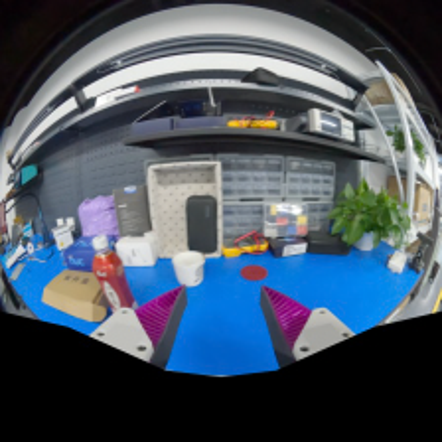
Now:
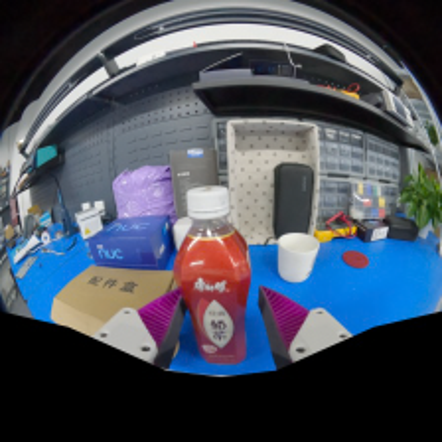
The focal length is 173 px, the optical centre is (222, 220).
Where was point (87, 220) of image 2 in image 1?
[61, 235]
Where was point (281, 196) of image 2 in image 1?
[189, 222]
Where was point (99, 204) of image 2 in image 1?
[70, 220]
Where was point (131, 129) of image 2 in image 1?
[93, 159]
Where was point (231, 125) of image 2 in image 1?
[151, 169]
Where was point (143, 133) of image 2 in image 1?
[101, 163]
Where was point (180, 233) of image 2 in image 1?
[119, 249]
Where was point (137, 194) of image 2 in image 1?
[93, 219]
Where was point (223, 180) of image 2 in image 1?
hidden
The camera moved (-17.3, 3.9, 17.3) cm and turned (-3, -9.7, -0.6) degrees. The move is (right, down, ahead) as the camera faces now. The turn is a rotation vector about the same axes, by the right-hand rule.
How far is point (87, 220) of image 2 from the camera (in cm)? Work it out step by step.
Match in image 1: (61, 235)
Lens distortion: too large to triangulate
Estimated depth ≈ 62.3 cm
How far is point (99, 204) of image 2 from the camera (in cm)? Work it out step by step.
Match in image 1: (70, 220)
Lens distortion: too large to triangulate
Estimated depth ≈ 82.0 cm
